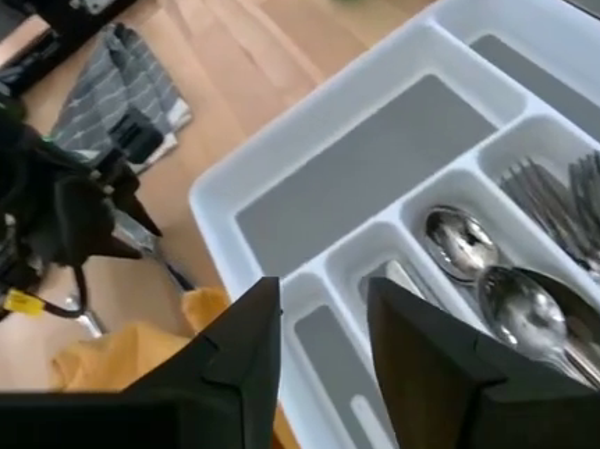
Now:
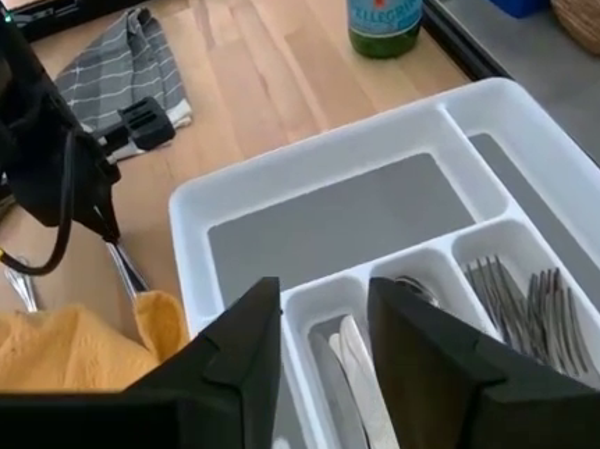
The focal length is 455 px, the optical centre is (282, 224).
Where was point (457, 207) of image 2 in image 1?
[474, 119]
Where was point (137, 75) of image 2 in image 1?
[130, 89]
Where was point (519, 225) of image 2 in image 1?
[545, 119]
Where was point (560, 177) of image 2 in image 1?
[578, 54]
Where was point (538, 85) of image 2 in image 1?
out of view
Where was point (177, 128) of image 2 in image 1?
[180, 129]
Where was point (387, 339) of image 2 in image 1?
on the gripper
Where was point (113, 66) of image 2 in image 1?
[105, 87]
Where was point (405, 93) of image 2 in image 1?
[393, 20]
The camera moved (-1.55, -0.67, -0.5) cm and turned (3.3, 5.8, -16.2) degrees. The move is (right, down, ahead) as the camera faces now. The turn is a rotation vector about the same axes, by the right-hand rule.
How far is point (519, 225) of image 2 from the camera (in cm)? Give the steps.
Match in image 1: (545, 119)
Lens distortion: small
Corrected for the turn = (545, 119) rotated by (-3.3, -5.8, 16.2) degrees = (500, 217)
Disparity in x = 500 - 519 = -19 px
Pixels from centre = 500 - 282 = 218 px
Depth = (focal length · move right - pixels from centre · move ahead) / disparity = (455 · (-1.55) - 218 · (-0.5)) / (-19) = (-705.25 - (-109)) / (-19) = -596.25 / (-19) = 31.4 cm
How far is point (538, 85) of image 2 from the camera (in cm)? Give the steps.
Match in image 1: out of view, so can't triangulate
Depth by eye ≈ 154.3 cm
